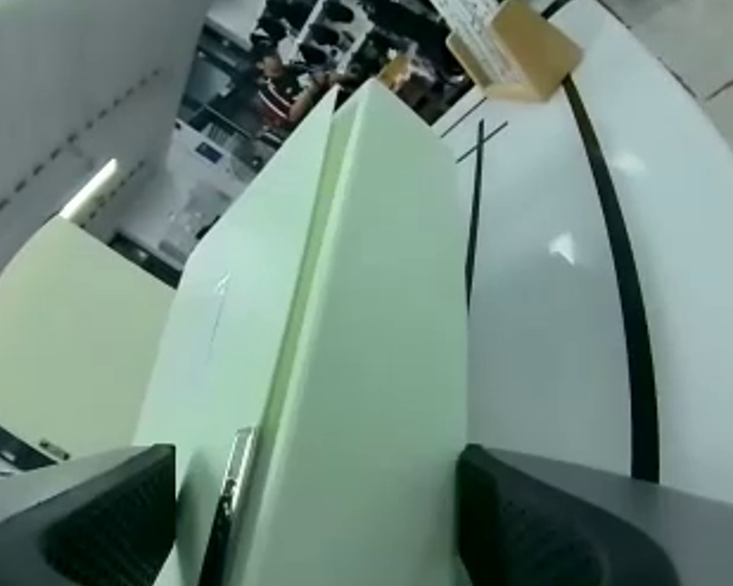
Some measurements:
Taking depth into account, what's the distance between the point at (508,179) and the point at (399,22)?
99.1 in
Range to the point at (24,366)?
11.2 in
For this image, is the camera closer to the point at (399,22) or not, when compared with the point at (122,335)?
nope
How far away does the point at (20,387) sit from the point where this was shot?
10.9 in
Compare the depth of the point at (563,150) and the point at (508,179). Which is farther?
the point at (508,179)
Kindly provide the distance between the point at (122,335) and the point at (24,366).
4.6 in
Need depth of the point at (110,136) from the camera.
126.0 in
